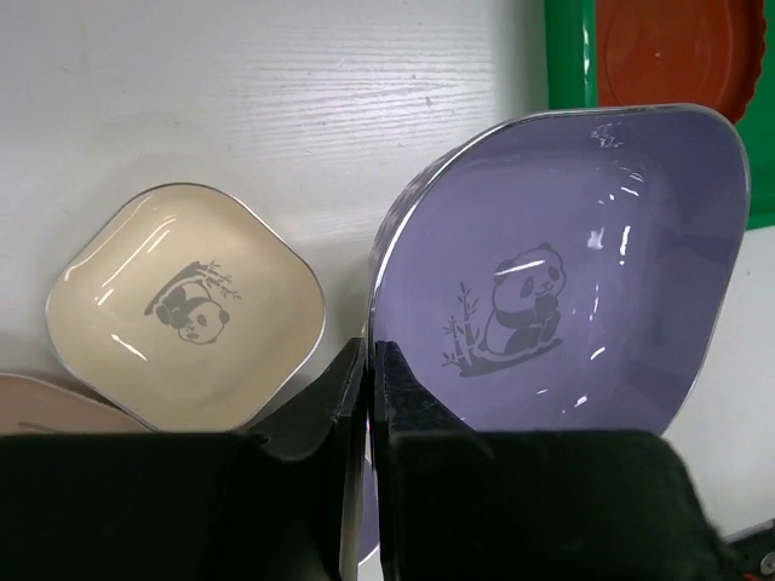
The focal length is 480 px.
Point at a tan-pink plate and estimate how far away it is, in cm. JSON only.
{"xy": [36, 406], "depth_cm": 30.0}
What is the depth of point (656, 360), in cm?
19.1
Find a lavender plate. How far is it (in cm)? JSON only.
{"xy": [552, 263], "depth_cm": 17.6}
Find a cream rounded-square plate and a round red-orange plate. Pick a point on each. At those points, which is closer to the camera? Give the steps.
Cream rounded-square plate: at (187, 311), depth ≈ 31.9 cm
Round red-orange plate: at (666, 51), depth ≈ 38.1 cm
Comparison: 31.9 < 38.1
Closer to the camera: cream rounded-square plate
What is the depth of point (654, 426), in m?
0.193
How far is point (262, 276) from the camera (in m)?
0.328
